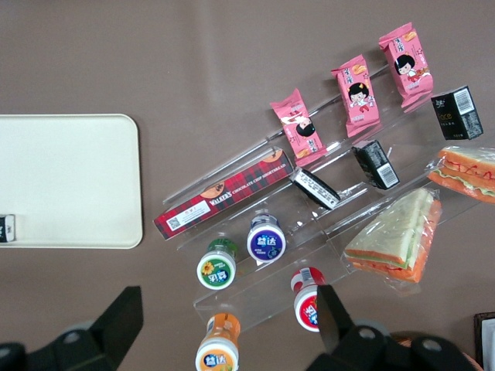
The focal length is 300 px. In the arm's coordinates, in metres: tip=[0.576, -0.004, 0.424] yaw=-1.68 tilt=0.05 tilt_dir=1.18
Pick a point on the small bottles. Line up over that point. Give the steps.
Small bottles: pixel (228, 325)
Where the gripper would land: (258, 188)
Error right in the image ≈ -0.039 m
Error up in the image ≈ -0.177 m
Image right, in the arm's axes = (cos(yaw), sin(yaw)) = (cos(-1.68), sin(-1.68)) = (-0.109, -0.994)
Image up, in the arm's axes = (-sin(yaw), cos(yaw)) = (0.994, -0.109)
Move = error right × image right + error up × image up = -0.039 × (-0.109, -0.994) + (-0.177) × (0.994, -0.109) = (-0.172, 0.058) m
New position = tip + move = (0.576, -0.004) + (-0.172, 0.058) = (0.404, 0.054) m
Distance to move = √((-0.172)² + 0.058²) = 0.182 m
Lined up before the move (within 0.02 m)? 0.182 ≥ 0.02, so no
